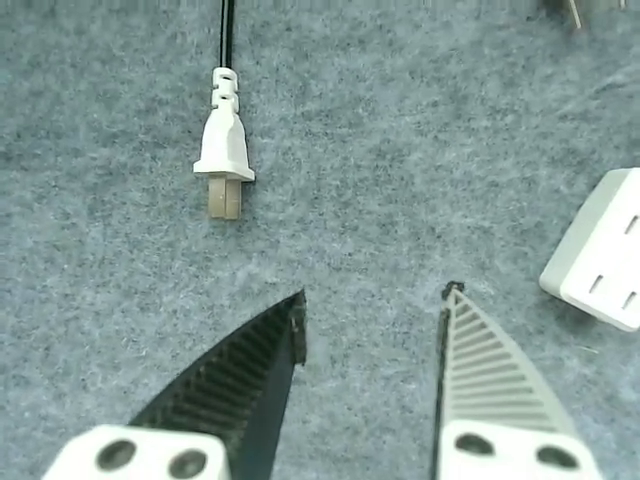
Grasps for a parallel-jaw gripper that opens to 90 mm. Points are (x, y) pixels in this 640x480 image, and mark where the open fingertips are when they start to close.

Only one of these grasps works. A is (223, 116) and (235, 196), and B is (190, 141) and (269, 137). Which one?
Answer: B

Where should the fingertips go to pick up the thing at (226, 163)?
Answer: [[178, 154], [277, 138]]

